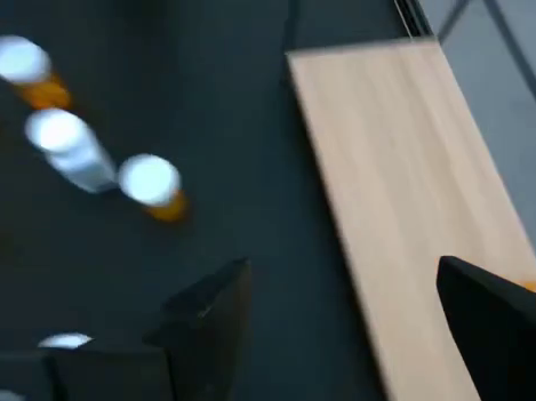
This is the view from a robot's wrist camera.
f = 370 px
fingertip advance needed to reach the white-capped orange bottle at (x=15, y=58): 287 mm.
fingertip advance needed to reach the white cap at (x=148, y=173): 228 mm.
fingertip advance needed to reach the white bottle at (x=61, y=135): 223 mm.
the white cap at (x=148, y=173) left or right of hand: Left.
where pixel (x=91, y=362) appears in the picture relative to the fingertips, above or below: Below.
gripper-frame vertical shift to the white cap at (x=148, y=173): 33 mm down.
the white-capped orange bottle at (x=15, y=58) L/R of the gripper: Left.
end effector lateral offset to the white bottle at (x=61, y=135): 225 mm to the left.
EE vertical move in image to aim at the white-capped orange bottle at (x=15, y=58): Up.
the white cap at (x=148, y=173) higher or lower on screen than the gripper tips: Higher.
